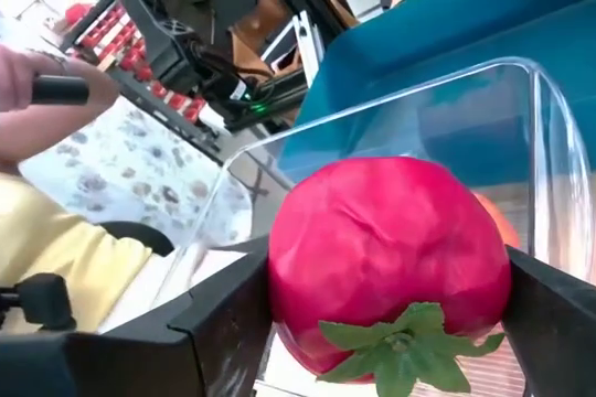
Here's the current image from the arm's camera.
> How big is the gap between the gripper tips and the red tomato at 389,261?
3 cm
